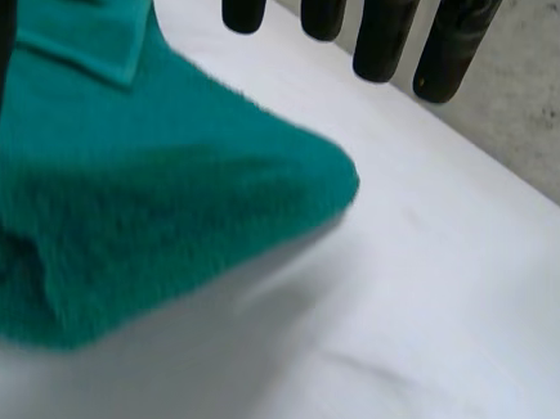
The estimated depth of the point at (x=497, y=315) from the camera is 30.6 cm.
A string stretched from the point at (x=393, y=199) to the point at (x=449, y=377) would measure 15.0 cm.
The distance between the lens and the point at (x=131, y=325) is 16.3 cm.
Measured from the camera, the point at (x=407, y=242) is 31.9 cm away.
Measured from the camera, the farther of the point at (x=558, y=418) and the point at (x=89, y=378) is the point at (x=558, y=418).
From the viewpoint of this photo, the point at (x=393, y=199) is 36.0 cm away.
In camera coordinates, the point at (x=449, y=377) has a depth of 23.4 cm.
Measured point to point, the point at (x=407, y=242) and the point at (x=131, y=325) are 20.1 cm apart.
